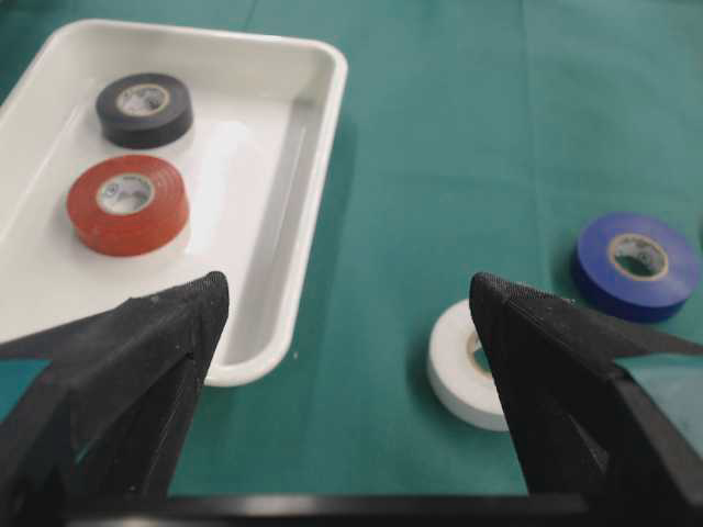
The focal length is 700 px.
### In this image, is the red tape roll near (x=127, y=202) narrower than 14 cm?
yes

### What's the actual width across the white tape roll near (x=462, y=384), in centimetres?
~2.8 cm

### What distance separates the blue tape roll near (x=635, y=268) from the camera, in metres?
~0.435 m

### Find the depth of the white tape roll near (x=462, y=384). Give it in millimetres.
~364 mm

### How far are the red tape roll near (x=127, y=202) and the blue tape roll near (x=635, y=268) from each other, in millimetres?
~321 mm

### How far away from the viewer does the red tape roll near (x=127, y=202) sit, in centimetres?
~44.1 cm

